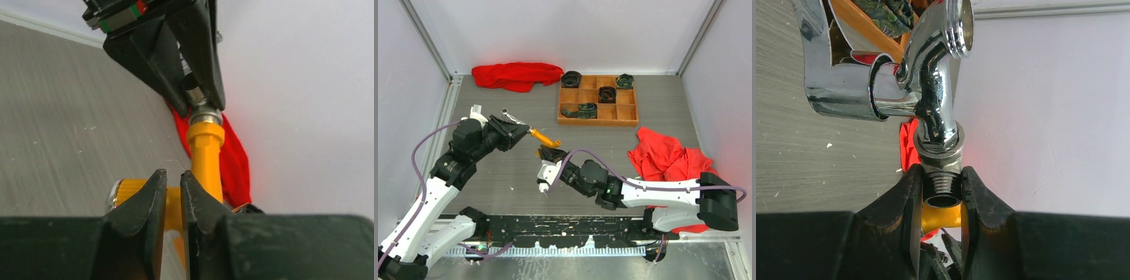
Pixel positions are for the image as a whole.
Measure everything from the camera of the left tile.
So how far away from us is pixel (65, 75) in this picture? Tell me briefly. It's 0.516 m away.
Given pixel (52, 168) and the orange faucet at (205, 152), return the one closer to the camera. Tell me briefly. The closer one is the orange faucet at (205, 152).
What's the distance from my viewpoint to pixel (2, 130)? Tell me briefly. Somewhere near 0.365 m.
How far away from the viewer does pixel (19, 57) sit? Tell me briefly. Estimated at 0.458 m.
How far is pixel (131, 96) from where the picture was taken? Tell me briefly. It's about 0.639 m away.
